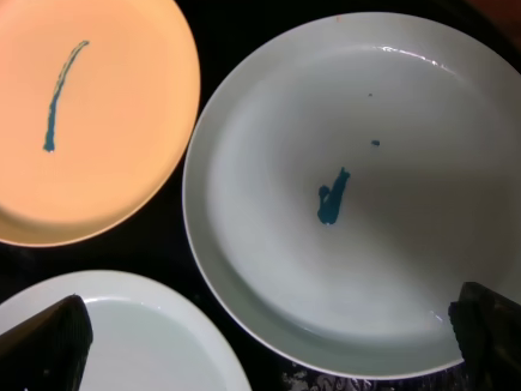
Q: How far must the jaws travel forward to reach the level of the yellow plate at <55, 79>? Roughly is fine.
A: about 18 cm
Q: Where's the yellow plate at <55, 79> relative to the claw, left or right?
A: left
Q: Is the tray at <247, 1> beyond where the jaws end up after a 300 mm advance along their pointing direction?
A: no
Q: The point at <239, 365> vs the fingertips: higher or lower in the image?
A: lower
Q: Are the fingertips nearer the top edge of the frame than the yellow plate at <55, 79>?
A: no
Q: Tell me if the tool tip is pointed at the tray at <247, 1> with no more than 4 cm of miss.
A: no
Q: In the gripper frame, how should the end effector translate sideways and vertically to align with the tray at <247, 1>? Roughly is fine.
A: 1 cm left, 7 cm up
